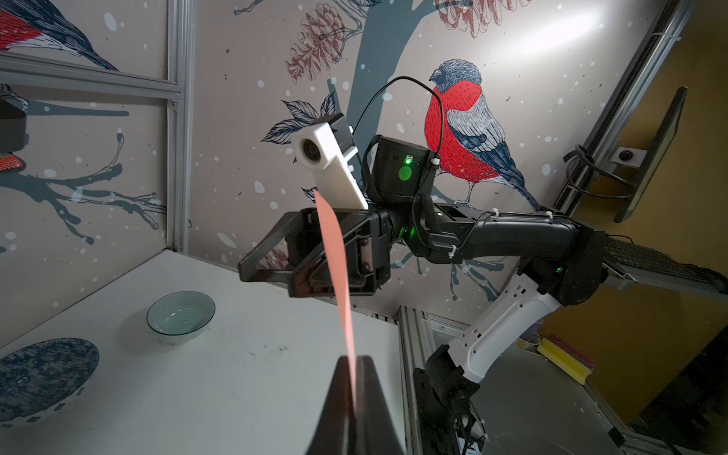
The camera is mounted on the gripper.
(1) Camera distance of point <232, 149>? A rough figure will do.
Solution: 70 centimetres from the camera.
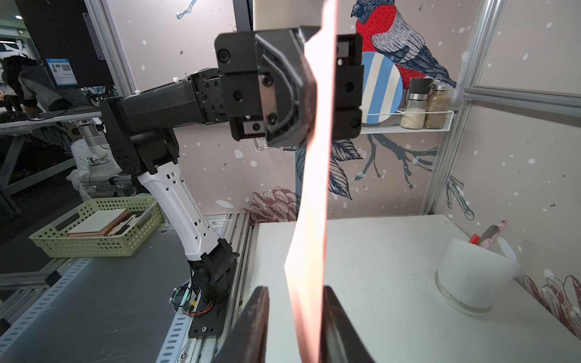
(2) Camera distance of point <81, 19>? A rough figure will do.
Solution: 58 centimetres from the camera.
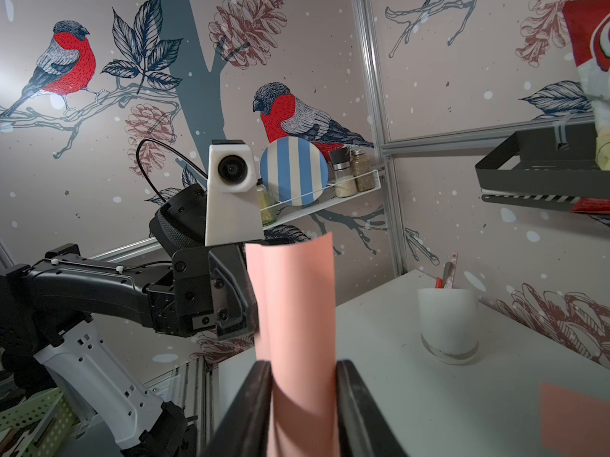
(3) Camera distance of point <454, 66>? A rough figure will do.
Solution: 58 centimetres from the camera.
